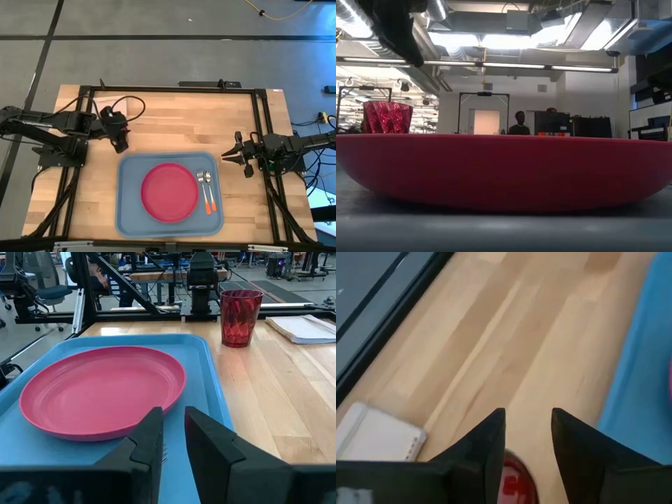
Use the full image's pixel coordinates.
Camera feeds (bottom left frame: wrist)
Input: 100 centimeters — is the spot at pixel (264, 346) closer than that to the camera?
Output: Yes.
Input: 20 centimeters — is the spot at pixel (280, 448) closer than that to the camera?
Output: No.
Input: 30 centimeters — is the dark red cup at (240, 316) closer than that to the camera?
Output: No.
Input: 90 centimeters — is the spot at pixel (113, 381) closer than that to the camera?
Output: Yes.
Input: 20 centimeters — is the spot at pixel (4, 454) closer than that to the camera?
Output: No.
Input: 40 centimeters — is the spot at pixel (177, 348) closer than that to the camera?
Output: No.
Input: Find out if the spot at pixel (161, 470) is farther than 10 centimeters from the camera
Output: Yes.
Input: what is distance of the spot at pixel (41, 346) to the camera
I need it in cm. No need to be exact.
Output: 272
